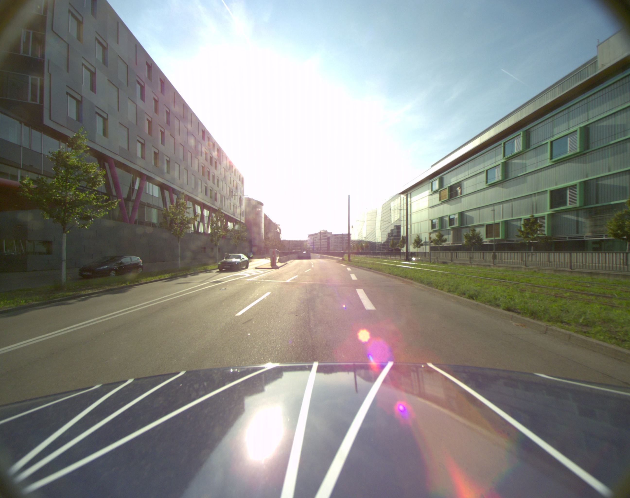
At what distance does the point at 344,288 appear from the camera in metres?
8.62

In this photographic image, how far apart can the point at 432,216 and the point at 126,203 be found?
218 ft

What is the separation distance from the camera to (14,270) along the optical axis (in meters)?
16.2

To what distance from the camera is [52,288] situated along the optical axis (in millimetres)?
10308

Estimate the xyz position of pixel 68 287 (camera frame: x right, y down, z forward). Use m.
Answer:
(-10.64, 1.55, 9.49)

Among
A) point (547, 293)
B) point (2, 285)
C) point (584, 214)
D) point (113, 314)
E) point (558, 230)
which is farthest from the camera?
point (558, 230)

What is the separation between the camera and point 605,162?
27120 millimetres

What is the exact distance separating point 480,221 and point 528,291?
4735 centimetres

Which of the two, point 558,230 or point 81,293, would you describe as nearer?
point 81,293

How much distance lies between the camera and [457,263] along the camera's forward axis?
20.4m

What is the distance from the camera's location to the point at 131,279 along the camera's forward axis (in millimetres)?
13415

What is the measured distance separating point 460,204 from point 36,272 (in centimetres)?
6703

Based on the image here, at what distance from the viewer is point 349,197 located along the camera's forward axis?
101 feet

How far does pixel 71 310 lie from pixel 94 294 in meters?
2.76

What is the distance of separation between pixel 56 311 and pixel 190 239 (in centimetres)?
3763

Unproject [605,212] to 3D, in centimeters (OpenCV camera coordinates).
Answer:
(3542, -481, 2713)

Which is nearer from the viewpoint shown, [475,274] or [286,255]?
[475,274]

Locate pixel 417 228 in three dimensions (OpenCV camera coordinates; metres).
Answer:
(32.92, -7.38, 71.98)

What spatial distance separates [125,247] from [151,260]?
4740mm

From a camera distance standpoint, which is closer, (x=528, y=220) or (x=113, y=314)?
(x=113, y=314)

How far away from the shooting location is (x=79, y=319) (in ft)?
18.9

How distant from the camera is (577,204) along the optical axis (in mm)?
29837

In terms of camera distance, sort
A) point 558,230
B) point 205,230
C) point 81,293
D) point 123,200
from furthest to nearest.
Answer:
point 205,230, point 558,230, point 123,200, point 81,293
